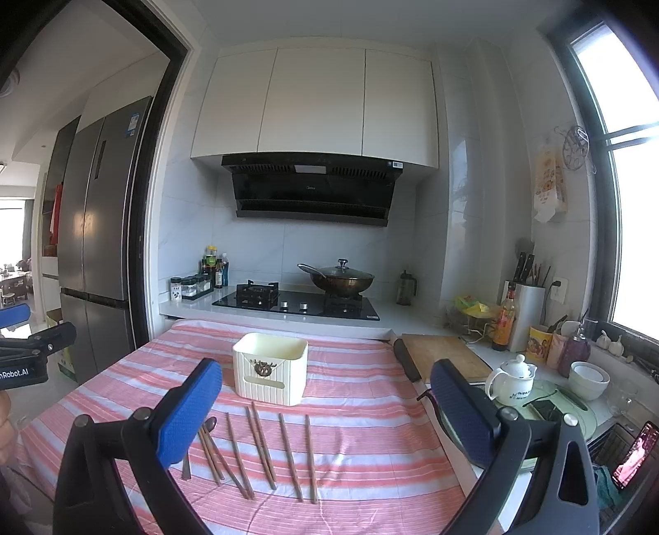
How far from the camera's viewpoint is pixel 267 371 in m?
0.517

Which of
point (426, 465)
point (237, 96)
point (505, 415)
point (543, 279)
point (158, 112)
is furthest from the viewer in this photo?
point (237, 96)

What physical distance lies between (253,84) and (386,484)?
64.74 inches

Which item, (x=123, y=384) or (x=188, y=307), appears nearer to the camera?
(x=123, y=384)

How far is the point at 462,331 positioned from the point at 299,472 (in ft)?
2.663

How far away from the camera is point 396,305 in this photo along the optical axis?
1.370 meters

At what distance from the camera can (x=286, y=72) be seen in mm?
990

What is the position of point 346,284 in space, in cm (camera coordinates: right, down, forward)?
(9.5, 0.2, 114.6)

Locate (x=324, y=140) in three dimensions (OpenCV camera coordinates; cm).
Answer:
(-0.6, -67.5, 105.3)

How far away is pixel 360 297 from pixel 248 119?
3.499ft

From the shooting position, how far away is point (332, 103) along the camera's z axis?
1.018 meters

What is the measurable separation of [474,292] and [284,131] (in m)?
1.171

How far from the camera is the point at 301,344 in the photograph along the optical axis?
2.037 ft

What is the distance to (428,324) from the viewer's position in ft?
3.407

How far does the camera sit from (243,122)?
3.415 feet

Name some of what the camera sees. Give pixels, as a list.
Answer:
- window [630, 164]

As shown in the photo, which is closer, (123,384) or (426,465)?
(426,465)

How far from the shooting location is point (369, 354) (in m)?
0.840
